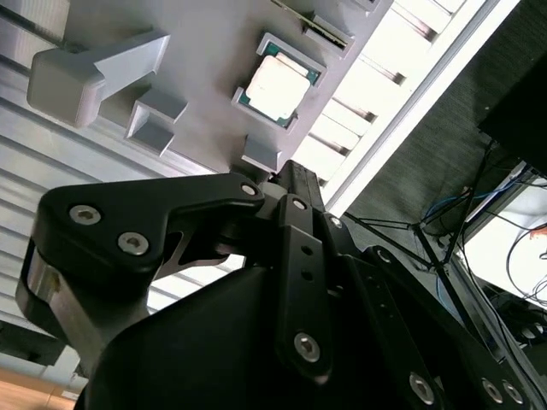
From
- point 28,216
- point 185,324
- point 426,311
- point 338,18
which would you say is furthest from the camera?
point 28,216

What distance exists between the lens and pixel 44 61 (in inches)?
6.03

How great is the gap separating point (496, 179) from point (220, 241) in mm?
1424

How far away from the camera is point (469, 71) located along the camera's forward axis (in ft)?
3.485

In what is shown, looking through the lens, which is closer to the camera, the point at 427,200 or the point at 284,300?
the point at 284,300

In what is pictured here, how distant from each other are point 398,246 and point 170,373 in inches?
46.83

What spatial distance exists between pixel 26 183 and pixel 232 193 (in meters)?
0.354

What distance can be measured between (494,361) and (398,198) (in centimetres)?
133.1

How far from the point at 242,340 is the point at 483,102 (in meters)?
1.315

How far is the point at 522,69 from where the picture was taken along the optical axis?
1.052m

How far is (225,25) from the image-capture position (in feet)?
0.877

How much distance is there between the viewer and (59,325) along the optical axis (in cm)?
8.2

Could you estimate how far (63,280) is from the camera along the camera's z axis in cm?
7.0

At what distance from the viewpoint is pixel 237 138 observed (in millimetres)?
319

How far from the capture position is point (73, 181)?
355mm

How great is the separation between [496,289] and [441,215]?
50.0cm

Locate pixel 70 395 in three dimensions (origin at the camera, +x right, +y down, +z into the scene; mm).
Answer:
(-488, 467, 811)

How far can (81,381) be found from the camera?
848 mm

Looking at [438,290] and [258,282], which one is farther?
[438,290]

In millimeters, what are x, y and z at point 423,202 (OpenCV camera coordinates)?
(603, -2, 1347)

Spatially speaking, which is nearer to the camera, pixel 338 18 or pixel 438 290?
pixel 338 18

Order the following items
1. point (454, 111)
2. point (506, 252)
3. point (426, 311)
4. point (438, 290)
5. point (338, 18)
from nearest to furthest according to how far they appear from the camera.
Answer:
1. point (426, 311)
2. point (338, 18)
3. point (454, 111)
4. point (506, 252)
5. point (438, 290)

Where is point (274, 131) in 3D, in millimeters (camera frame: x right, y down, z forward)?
(3, -66, 313)
